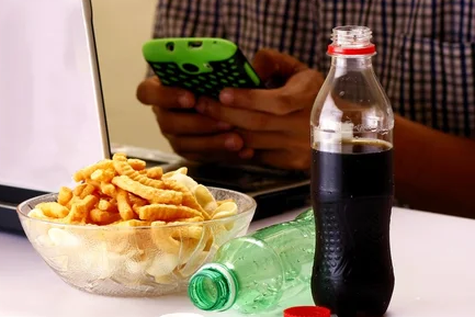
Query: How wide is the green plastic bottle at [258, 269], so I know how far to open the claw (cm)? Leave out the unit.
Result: 5.5
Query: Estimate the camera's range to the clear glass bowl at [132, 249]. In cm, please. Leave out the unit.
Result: 108.8
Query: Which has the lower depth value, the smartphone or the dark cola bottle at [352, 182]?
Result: dark cola bottle
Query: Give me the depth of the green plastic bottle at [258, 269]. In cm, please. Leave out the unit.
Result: 106.9
